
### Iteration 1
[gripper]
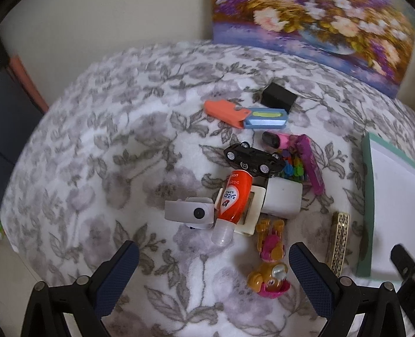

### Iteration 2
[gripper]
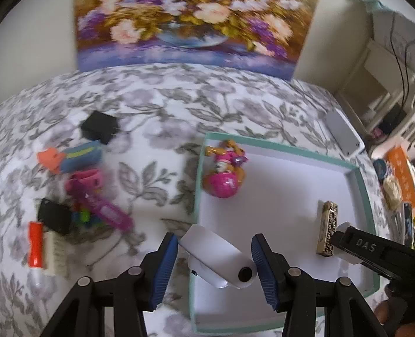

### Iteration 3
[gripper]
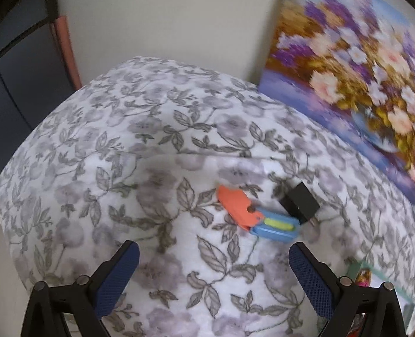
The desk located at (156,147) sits 303 mm from the camera.
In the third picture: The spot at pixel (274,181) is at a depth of 274 mm.
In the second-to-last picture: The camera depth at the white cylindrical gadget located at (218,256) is 95 mm.
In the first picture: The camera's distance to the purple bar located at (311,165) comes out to 182 mm.
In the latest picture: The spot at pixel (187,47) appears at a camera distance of 485 mm.
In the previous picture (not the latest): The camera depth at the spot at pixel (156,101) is 297 mm.
